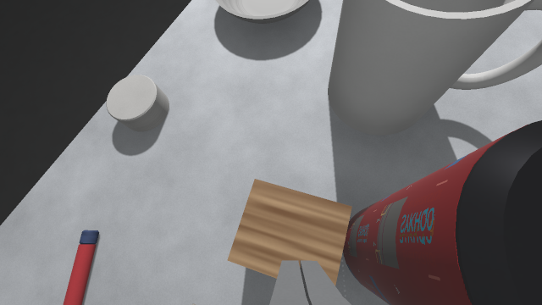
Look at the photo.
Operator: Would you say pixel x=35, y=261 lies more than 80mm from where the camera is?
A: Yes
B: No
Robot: A
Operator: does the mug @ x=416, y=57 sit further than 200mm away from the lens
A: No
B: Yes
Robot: A
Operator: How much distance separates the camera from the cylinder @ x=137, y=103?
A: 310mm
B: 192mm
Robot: B
